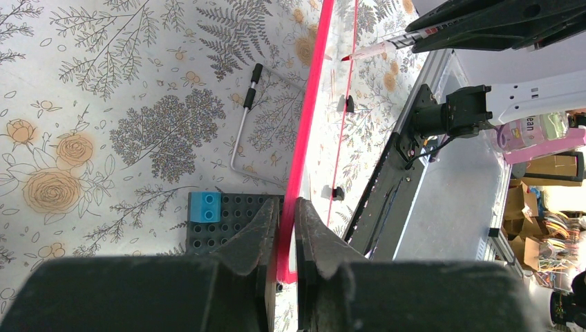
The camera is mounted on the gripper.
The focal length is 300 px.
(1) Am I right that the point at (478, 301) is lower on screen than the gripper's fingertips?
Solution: Yes.
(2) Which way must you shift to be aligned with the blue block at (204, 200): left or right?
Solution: Left.
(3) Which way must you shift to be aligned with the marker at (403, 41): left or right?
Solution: Right.
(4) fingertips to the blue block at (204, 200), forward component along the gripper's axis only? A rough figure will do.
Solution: Approx. 4 in.
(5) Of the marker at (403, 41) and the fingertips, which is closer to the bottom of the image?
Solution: The fingertips.
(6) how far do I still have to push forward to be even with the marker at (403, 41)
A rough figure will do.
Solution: Approx. 6 in.
